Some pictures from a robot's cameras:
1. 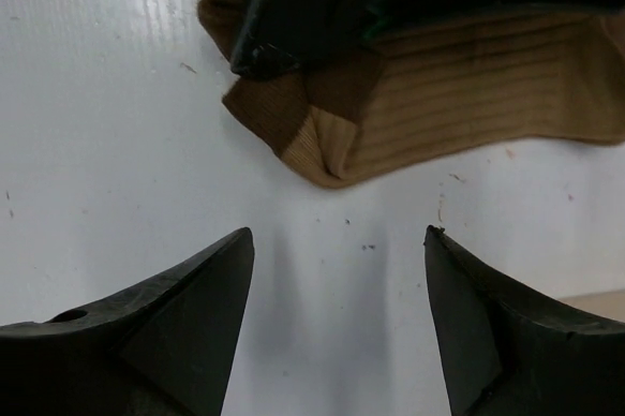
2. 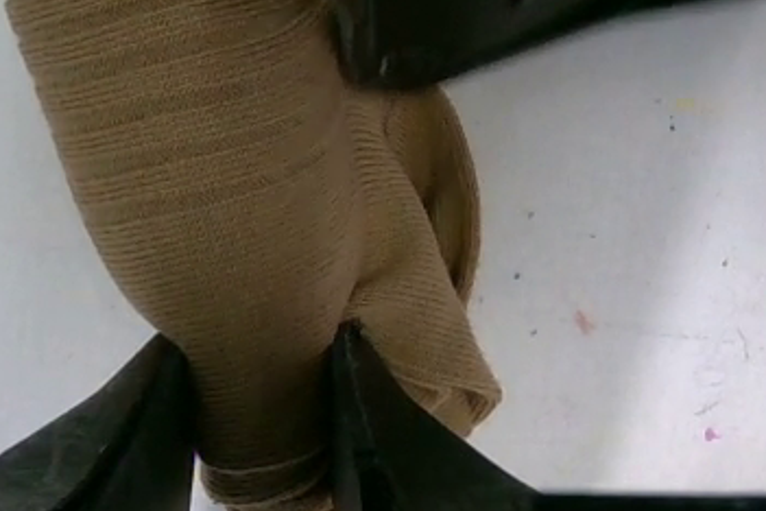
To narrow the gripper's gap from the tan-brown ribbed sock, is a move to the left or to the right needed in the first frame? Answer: right
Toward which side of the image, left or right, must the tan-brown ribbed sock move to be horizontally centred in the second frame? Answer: right
